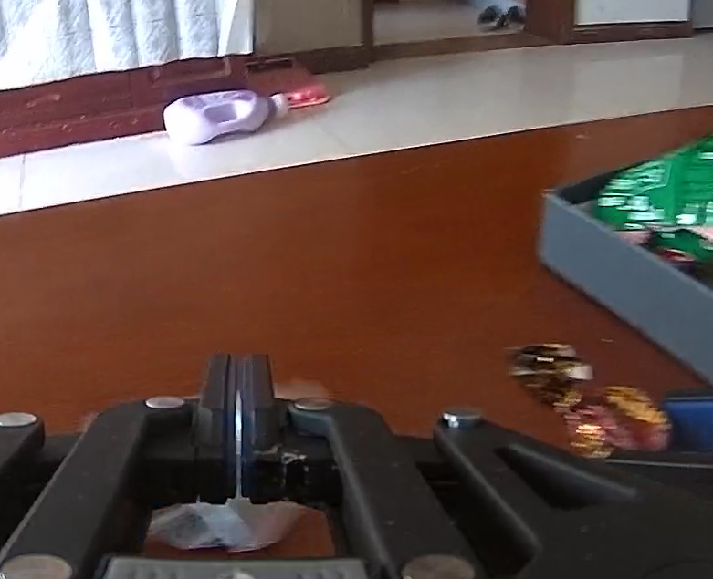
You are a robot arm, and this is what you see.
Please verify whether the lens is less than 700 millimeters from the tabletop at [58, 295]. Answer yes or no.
Yes.
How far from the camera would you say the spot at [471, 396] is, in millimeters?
Approximately 284 millimeters.
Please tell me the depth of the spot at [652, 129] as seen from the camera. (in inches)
Approximately 22.1 inches.
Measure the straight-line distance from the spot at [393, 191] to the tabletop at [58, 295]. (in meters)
Approximately 0.220 meters.
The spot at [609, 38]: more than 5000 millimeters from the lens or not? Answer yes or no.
No.
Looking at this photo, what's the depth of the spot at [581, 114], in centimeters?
Approximately 203.3 centimeters.
